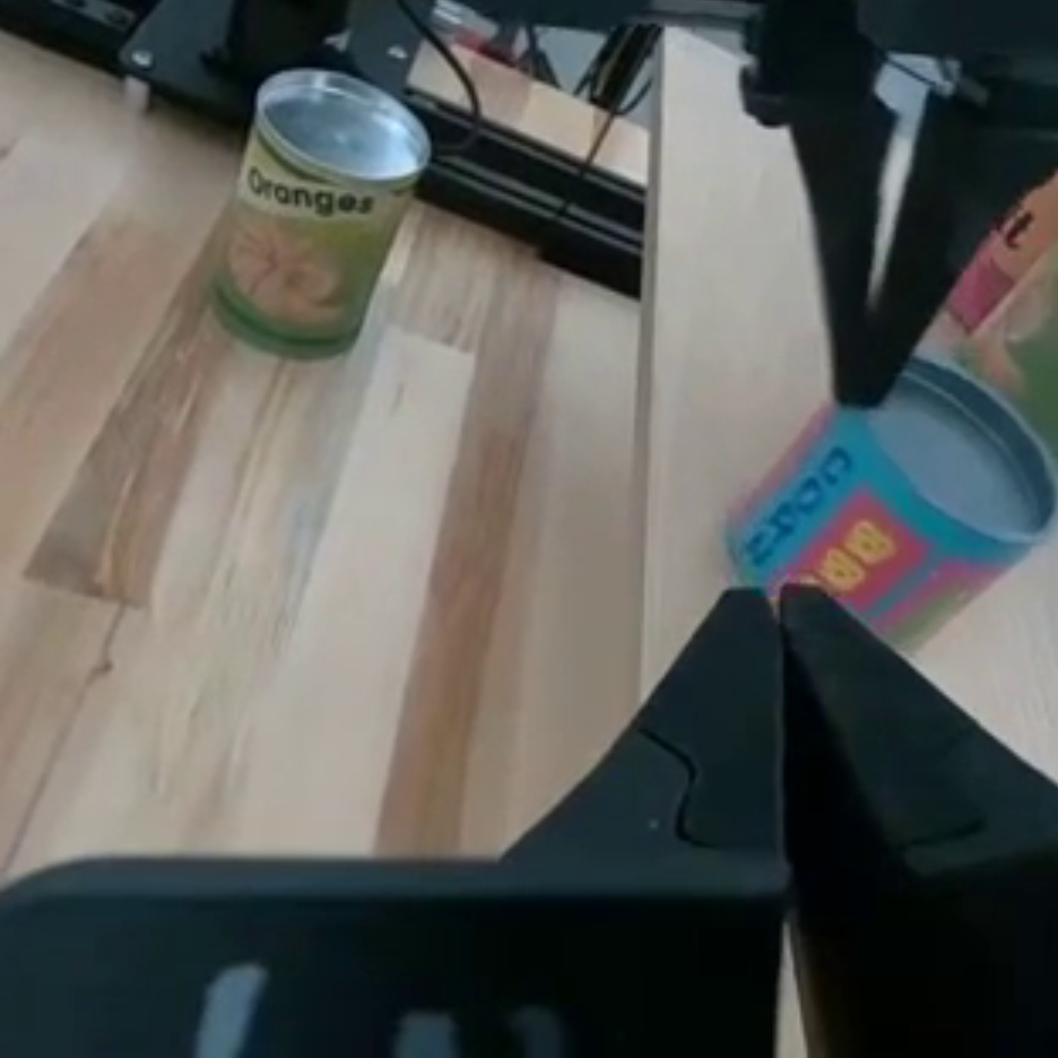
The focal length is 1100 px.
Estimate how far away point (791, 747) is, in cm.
8.3
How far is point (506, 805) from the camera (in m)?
0.381
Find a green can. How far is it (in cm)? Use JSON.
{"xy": [340, 147], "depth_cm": 41.6}
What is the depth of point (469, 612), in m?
0.427
